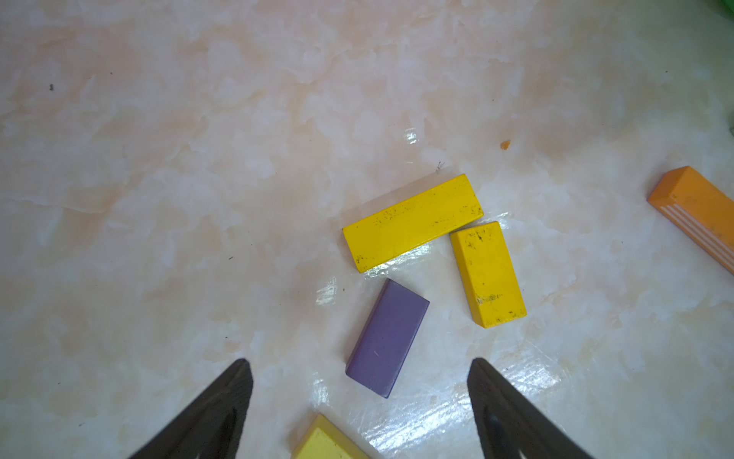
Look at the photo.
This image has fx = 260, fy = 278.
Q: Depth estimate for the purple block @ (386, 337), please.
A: 15.7 cm.
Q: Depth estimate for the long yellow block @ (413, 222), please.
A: 16.6 cm.
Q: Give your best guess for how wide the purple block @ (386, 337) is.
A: 3.1 cm.
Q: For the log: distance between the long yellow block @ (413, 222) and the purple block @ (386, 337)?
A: 6.9 cm.
